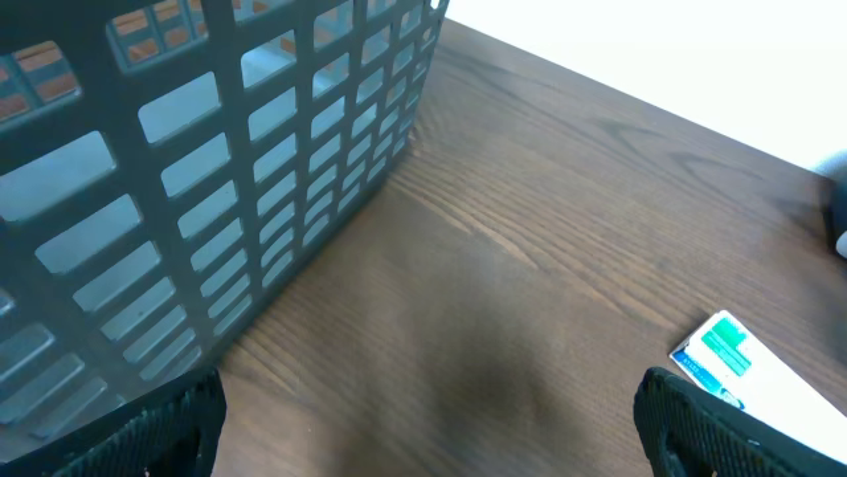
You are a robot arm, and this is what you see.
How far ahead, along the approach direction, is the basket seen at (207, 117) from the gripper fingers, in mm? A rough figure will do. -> 64 mm
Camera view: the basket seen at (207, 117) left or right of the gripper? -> left
